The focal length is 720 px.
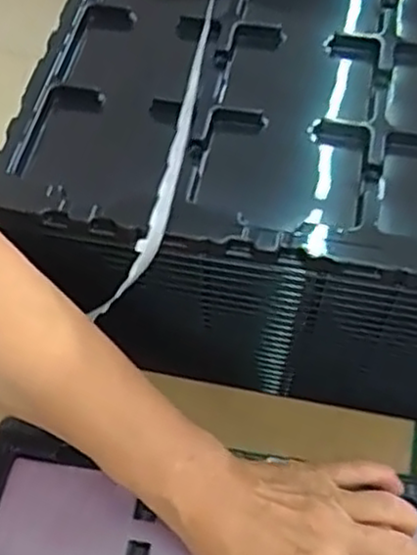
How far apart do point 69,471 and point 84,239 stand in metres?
0.180

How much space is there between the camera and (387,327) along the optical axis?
1.401 feet

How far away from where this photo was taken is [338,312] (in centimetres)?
42.6

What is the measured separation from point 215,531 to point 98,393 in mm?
104

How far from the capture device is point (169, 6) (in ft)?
1.687

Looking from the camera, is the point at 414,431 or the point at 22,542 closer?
the point at 22,542

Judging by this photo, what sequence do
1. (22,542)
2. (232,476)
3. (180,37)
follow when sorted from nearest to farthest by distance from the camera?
(232,476), (22,542), (180,37)

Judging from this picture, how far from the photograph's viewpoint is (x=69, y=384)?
38.2cm

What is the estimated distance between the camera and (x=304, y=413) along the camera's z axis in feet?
1.732

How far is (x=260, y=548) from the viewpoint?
40.4 cm

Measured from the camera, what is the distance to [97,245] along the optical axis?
405 millimetres

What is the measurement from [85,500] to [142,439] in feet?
0.403

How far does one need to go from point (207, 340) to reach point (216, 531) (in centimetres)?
13.2

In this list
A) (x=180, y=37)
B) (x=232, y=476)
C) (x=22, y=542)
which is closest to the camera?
(x=232, y=476)

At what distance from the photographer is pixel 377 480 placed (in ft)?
1.451

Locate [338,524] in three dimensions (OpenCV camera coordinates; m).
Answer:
(0.075, 0.144, 0.418)

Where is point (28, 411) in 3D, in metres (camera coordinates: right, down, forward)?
(-0.099, 0.074, 0.390)

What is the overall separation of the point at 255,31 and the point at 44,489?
0.346 metres

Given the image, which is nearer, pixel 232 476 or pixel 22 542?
pixel 232 476

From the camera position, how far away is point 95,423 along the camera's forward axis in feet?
1.268

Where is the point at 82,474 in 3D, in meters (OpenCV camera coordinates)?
(-0.088, 0.137, 0.495)

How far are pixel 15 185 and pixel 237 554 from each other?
24.8 cm

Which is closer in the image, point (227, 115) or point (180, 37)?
point (227, 115)
